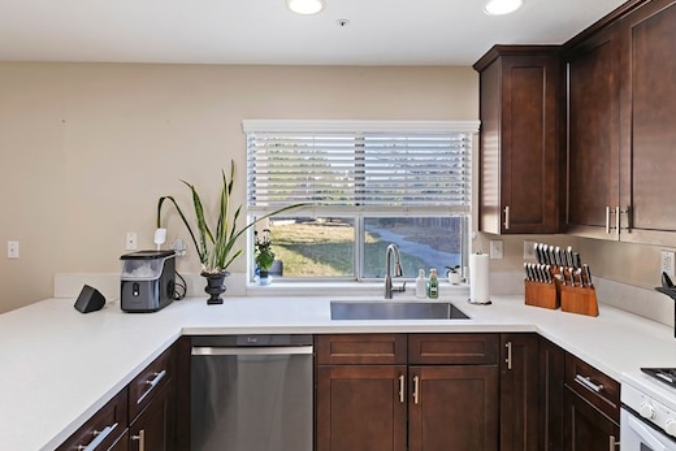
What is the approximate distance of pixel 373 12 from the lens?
204 cm

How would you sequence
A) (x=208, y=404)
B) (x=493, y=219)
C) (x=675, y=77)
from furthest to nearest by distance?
(x=493, y=219) > (x=208, y=404) > (x=675, y=77)

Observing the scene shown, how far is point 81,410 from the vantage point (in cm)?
121

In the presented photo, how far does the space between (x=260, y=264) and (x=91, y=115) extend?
141 cm

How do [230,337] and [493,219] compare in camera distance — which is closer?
[230,337]

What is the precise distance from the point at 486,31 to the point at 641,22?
66 cm

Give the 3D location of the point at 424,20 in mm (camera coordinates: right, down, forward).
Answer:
(412, -981, 2138)

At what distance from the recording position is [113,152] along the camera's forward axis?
9.07 ft

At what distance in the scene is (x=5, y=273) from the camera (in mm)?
2733

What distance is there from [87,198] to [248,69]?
4.26 feet

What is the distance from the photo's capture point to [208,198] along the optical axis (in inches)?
110

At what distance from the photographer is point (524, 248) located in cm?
290

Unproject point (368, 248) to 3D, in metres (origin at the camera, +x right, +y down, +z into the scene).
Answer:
(0.20, 0.16, 2.96)

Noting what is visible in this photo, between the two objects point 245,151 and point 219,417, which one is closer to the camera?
point 219,417

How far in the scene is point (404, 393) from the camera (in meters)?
2.18

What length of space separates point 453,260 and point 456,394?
1001mm

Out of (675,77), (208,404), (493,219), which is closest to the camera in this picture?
(675,77)

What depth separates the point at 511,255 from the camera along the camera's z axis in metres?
2.90

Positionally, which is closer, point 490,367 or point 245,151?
point 490,367

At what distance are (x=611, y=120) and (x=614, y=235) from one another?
1.80 ft

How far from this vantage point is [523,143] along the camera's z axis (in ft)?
8.40

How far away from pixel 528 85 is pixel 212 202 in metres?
2.00

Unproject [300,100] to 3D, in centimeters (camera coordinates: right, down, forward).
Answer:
(-24, -79, 282)
